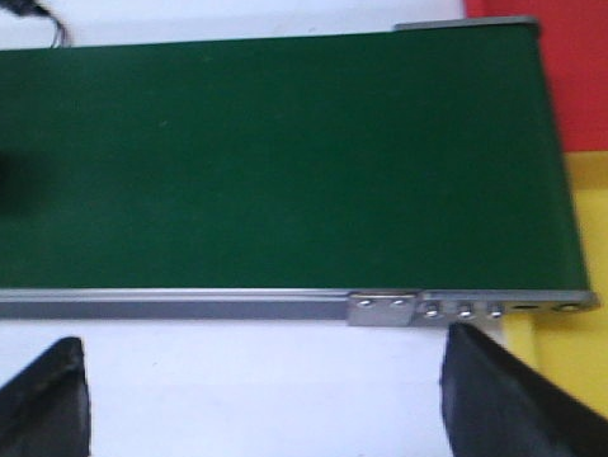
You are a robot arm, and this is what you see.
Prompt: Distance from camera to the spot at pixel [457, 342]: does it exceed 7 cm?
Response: yes

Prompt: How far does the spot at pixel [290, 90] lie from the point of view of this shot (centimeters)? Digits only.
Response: 33.3

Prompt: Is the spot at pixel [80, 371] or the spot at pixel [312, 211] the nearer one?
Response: spot at pixel [80, 371]

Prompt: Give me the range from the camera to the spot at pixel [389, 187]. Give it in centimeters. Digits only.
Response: 31.1

